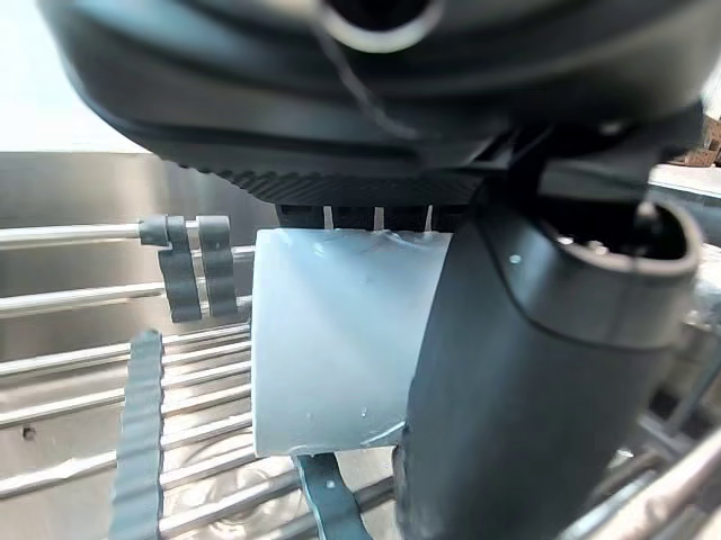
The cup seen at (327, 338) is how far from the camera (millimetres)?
approximately 85mm

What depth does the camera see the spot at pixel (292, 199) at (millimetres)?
approximately 85mm

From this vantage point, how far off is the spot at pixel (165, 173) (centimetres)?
approximately 28.7cm

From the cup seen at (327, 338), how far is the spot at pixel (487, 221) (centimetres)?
approximately 4.8cm

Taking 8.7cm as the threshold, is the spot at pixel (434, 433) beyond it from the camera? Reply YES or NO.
NO

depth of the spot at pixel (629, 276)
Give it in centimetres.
approximately 4.2cm

